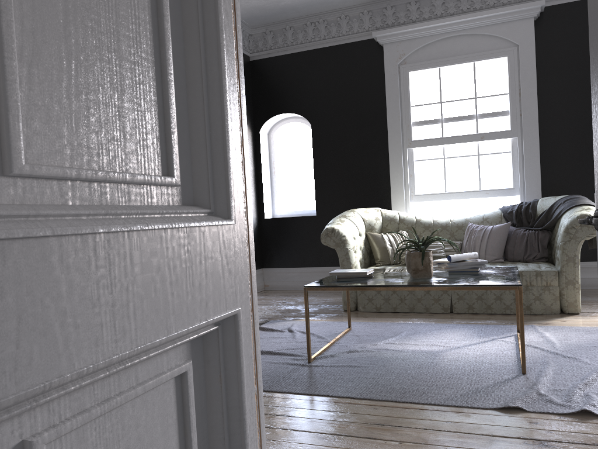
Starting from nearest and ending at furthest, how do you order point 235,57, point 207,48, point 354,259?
1. point 207,48
2. point 235,57
3. point 354,259

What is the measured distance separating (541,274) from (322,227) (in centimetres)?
327

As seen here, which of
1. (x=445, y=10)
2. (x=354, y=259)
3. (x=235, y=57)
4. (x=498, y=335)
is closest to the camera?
(x=235, y=57)

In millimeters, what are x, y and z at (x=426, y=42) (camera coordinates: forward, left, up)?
(6727, -1650, 2498)

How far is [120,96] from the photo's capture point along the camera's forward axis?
744mm

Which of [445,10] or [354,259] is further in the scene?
[445,10]

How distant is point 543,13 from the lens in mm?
6339

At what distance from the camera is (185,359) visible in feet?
2.85

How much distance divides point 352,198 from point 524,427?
16.7ft

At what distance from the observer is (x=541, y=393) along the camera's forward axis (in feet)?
9.32

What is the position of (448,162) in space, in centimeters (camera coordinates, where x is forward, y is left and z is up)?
(681, -196, 95)

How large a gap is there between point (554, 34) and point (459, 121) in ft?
4.84

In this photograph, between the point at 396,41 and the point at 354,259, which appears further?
the point at 396,41

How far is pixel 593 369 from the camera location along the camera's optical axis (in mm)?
3234

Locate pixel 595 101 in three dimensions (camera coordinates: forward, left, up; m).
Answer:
(1.67, -0.96, 0.43)

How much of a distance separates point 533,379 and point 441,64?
4.75 meters

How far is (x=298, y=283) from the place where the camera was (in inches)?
301

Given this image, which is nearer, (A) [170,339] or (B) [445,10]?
(A) [170,339]

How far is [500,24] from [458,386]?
16.6ft

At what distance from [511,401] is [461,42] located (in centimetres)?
520

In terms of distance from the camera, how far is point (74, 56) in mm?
667

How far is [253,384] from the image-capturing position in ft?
3.28

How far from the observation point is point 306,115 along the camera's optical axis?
7517mm
